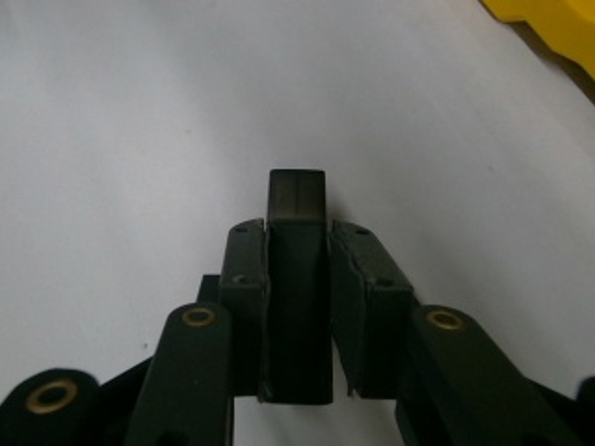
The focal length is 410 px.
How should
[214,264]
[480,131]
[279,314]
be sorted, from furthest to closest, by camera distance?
[480,131], [214,264], [279,314]

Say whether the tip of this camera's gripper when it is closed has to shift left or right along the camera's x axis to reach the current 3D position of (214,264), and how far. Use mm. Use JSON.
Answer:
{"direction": "left", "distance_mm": 24}

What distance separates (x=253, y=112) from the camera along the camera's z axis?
0.481 ft

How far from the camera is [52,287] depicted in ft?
0.40

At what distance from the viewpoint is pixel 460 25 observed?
0.17 m

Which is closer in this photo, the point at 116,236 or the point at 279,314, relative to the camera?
the point at 279,314

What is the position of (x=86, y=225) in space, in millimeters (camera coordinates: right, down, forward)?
(-70, 1, 128)

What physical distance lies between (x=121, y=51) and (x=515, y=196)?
0.15 metres

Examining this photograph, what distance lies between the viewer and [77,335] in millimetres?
117

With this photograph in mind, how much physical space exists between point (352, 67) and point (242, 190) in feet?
0.21

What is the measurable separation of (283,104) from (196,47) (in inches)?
1.71

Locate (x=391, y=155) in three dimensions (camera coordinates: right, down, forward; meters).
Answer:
(0.032, -0.024, 0.145)

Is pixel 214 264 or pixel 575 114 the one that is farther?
pixel 575 114

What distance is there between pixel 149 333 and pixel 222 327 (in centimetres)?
6.6

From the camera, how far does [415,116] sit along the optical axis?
0.15 metres

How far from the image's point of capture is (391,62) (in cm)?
15.8

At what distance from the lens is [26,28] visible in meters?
0.15

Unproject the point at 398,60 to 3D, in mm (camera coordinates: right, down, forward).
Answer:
(38, -62, 158)

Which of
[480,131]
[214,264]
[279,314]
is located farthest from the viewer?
[480,131]

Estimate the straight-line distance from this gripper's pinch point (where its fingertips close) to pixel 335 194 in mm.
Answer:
34

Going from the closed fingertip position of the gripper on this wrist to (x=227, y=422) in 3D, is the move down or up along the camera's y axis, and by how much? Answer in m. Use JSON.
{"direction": "down", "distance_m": 0.018}

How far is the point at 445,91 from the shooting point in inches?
6.09

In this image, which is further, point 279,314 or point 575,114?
point 575,114

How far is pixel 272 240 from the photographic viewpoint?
91mm

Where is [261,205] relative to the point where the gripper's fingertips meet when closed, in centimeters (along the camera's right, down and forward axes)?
(-1.0, -1.2, 2.2)

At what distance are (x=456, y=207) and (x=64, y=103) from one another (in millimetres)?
145

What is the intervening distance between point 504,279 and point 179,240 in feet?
0.34
